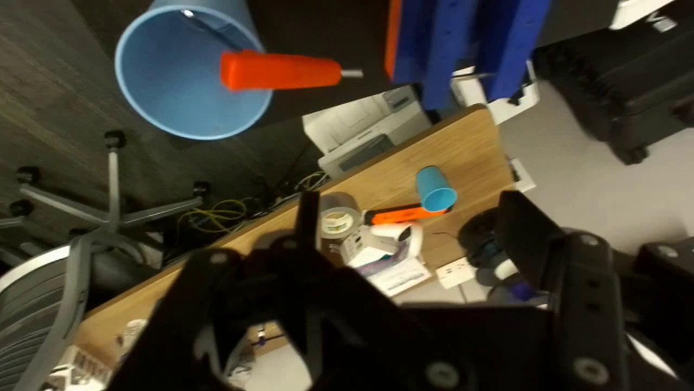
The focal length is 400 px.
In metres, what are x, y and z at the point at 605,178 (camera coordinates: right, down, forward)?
(0.802, -0.057, 1.243)

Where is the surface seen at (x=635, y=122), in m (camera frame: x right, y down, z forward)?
(0.764, -0.199, 1.064)

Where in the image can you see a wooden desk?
(461,144)

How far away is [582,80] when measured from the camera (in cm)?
114.0

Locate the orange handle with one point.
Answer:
[281, 72]

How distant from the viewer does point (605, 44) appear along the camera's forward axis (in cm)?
111.4

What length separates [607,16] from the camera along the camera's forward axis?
418 mm

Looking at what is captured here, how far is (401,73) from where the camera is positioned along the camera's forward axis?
373 millimetres

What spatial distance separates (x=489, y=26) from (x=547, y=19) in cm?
11.1

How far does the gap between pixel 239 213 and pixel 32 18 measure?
3.320ft

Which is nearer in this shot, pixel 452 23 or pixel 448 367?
pixel 448 367

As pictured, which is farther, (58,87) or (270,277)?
(58,87)

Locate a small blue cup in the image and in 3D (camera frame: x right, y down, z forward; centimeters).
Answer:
(435,190), at (18.3, -1.4, 83.9)

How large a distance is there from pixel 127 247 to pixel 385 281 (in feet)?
2.942

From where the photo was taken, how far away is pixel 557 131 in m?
1.380

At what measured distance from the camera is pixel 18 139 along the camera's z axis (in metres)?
1.440

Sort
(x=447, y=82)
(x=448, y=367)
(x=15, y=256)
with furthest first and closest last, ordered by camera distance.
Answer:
(x=15, y=256) → (x=447, y=82) → (x=448, y=367)

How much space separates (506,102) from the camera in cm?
114.2

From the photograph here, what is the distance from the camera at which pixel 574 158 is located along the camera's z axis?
131.6cm

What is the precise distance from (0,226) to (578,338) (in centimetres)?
214.4
